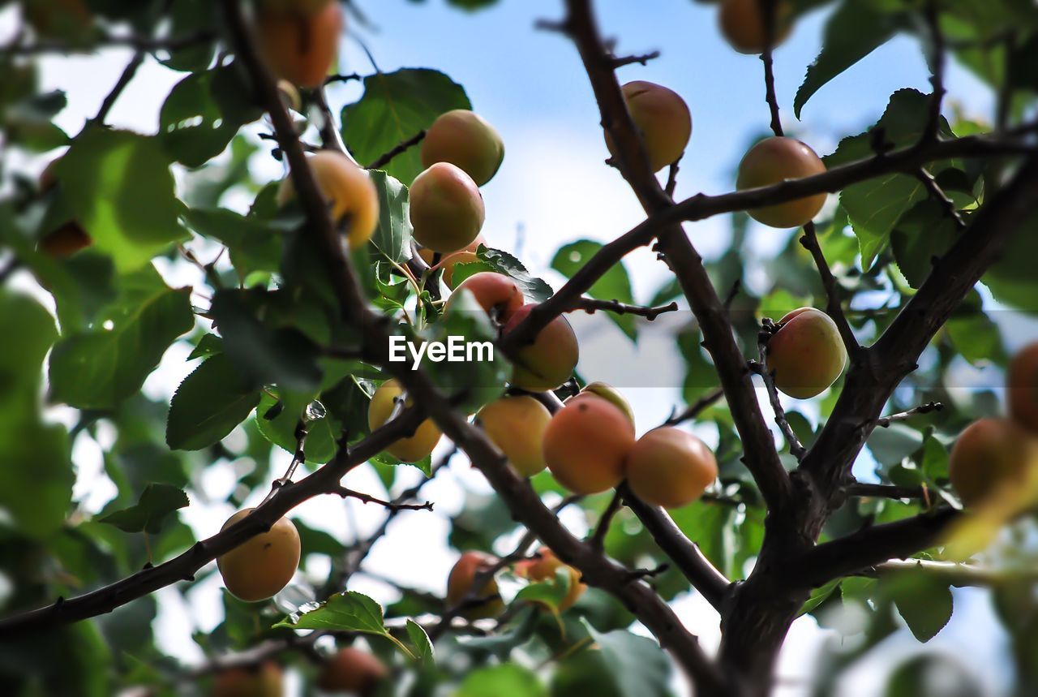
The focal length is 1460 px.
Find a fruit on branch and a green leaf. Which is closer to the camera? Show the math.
Fruit on branch: pixel (341, 195), depth ~ 54.3 cm
Green leaf: pixel (885, 189), depth ~ 70.1 cm
Depths: 54.3 < 70.1
Closer: fruit on branch
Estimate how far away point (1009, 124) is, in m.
0.48
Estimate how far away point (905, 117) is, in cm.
66.3
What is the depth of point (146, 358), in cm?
64.5
